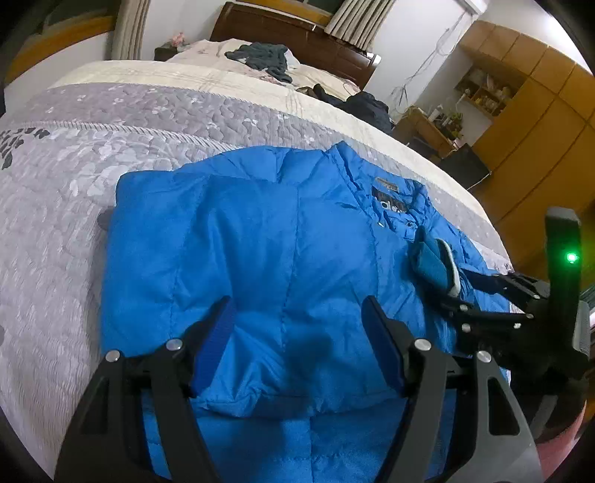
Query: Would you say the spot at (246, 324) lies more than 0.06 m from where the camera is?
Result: yep
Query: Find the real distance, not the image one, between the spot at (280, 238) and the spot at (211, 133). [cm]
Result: ~18.4 cm
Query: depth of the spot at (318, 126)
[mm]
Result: ~360 mm
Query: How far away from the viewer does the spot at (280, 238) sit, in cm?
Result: ~14.0 cm
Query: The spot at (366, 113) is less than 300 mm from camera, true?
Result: nope
